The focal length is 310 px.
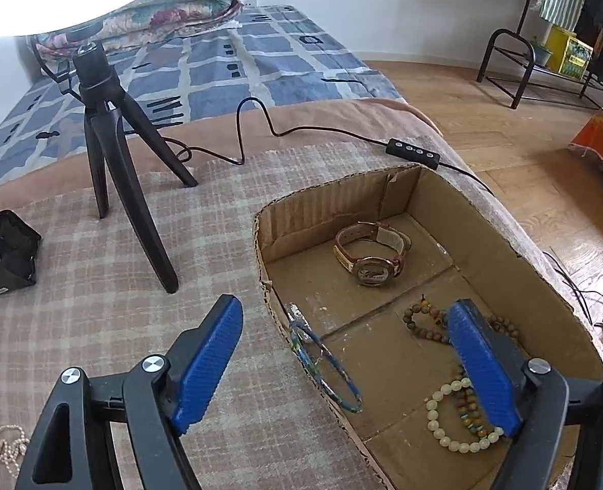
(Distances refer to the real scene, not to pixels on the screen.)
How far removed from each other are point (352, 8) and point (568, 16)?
1.290 meters

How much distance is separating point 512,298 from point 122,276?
0.338 metres

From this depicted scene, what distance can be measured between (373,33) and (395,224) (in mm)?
1514

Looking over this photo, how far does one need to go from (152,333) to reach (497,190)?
0.981 meters

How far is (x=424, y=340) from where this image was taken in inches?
8.68

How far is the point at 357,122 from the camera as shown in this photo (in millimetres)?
413

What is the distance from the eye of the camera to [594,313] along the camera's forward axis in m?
0.553

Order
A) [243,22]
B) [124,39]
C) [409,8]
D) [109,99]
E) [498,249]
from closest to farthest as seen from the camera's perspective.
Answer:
1. [109,99]
2. [498,249]
3. [124,39]
4. [243,22]
5. [409,8]

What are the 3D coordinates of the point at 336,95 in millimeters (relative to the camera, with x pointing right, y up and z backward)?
(56, 256, -496)

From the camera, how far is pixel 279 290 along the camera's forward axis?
0.246 meters

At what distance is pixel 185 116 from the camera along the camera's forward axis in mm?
446

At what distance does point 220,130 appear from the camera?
391mm

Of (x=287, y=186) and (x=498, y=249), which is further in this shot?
(x=287, y=186)

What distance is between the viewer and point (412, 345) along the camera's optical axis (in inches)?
8.60

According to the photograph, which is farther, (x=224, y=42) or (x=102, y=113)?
(x=224, y=42)

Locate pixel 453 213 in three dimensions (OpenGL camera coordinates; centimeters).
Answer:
(13.1, 2.6, -24.8)

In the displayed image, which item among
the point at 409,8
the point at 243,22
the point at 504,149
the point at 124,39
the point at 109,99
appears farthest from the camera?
the point at 409,8

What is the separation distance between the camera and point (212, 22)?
75.6 cm

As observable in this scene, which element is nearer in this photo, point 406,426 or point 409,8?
point 406,426

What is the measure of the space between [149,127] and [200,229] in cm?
10.7

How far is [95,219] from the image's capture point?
29.5 centimetres

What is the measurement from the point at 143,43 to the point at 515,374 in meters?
1.067

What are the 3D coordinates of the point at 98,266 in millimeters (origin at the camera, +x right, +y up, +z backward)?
(-198, -25, -259)
